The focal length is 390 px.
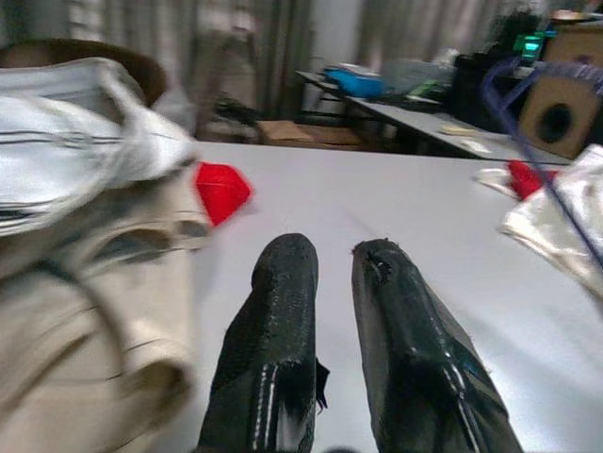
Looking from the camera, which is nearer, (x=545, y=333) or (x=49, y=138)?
(x=49, y=138)

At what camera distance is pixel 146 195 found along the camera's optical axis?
33.0 centimetres

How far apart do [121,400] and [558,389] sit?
0.29 meters

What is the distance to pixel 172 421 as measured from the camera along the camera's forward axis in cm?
21.0

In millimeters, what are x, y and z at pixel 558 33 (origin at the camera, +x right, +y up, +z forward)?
(692, 528, 1022)

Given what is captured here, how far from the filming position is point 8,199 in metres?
0.19

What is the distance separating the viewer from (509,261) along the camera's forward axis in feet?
1.45

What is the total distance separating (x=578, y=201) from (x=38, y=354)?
614 mm

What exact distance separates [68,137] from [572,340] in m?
0.43

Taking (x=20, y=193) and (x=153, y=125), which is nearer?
(x=20, y=193)

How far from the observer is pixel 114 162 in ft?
0.80

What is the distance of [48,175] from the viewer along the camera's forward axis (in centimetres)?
22.2

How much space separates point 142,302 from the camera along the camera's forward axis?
25.3 centimetres

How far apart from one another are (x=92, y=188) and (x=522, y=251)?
0.47m

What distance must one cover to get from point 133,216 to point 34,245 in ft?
0.27

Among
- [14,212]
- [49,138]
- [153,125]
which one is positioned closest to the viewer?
[14,212]

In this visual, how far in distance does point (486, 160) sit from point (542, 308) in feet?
1.93

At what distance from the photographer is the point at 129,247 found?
0.940 ft

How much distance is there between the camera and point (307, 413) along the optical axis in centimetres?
6.5

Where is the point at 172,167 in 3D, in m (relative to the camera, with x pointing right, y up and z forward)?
(-0.121, 0.056, 0.353)

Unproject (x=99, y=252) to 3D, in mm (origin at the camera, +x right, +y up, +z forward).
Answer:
(-143, -17, 267)

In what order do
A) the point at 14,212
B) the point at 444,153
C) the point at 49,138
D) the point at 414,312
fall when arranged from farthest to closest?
the point at 444,153 > the point at 49,138 > the point at 14,212 > the point at 414,312

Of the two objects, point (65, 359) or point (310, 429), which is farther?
point (65, 359)
